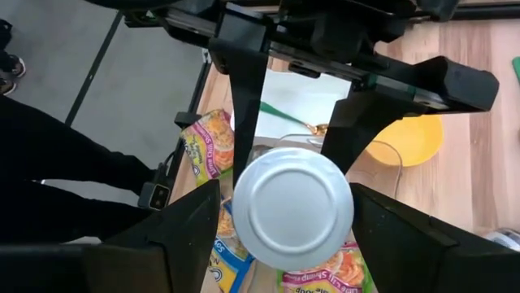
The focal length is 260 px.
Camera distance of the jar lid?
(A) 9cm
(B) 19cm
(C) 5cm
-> (A)
